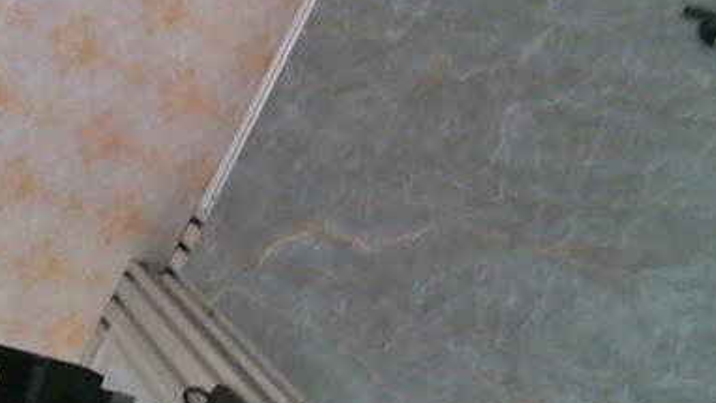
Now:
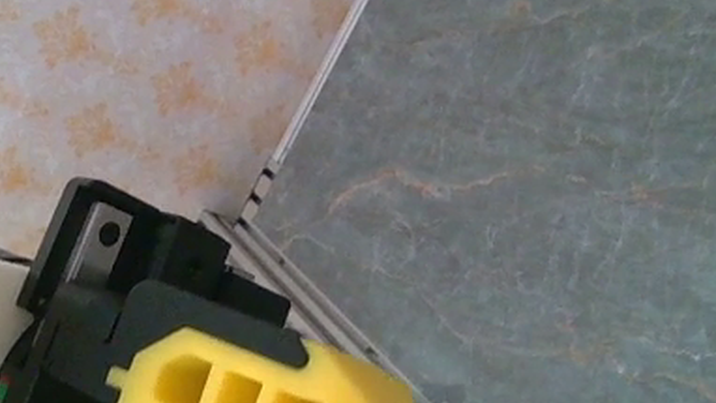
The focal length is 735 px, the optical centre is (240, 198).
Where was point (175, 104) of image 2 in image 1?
[99, 153]
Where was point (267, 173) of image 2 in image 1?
[195, 221]
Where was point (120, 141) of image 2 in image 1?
[43, 193]
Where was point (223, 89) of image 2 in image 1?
[149, 137]
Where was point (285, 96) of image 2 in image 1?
[212, 142]
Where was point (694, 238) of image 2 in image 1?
[614, 297]
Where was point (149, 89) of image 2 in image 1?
[71, 139]
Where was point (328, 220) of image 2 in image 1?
[258, 272]
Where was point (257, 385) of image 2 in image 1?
out of view
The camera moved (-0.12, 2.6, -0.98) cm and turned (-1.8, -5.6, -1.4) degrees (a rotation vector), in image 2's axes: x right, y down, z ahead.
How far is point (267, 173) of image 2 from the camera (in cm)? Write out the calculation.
Match in image 1: (195, 221)
Lens distortion: small
Without the rotation = (195, 221) rotated by (1.8, 5.6, 1.4) degrees = (267, 198)
Parallax in y = 198 - 173 = 25 px
Pixels from centre = 198 - 198 = 0 px
Depth = (focal length * move down - pixels from centre * move ahead) / parallax = (735 * 2.6 - 0 * (-0.98)) / 25 = (1911 - 0) / 25 = 1911 / 25 = 76.4 cm
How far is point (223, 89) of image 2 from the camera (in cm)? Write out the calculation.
Match in image 1: (149, 137)
Lens distortion: small
Without the rotation = (149, 137) rotated by (1.8, 5.6, 1.4) degrees = (223, 113)
Parallax in y = 113 - 89 = 24 px
Pixels from centre = 113 - 198 = -85 px
Depth = (focal length * move down - pixels from centre * move ahead) / parallax = (735 * 2.6 - (-85) * (-0.98)) / 24 = (1911 - 83.3) / 24 = 1827.7 / 24 = 76.2 cm
